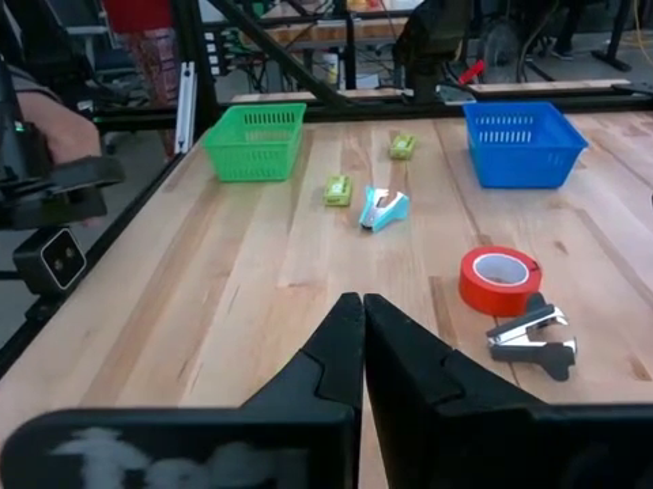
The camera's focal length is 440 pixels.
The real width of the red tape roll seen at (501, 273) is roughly 5.9 cm.
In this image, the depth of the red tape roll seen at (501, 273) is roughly 35.6 cm.
